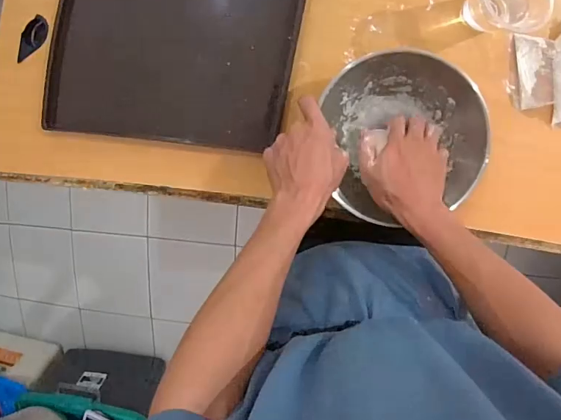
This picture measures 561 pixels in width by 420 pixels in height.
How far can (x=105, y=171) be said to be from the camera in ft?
2.12

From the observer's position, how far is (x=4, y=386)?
1227 mm

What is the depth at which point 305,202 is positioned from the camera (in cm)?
47.8

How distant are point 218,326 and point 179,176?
12.11 inches

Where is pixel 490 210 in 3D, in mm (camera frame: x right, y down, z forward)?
(312, -4, 626)

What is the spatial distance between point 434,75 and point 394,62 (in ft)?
0.18

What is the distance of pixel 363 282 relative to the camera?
49.0 cm

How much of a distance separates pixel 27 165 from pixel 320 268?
49.9 cm

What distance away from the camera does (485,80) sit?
58.0cm

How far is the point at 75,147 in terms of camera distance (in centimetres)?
63.5

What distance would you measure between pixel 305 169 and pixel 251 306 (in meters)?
0.17

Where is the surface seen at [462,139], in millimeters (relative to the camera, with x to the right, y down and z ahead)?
(236, -99, 558)

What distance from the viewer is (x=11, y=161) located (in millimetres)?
654

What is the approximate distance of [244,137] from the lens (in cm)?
60.9

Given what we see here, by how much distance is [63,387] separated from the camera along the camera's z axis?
1.21 metres

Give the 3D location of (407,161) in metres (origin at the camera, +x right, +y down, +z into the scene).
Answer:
(0.147, -0.059, 0.516)
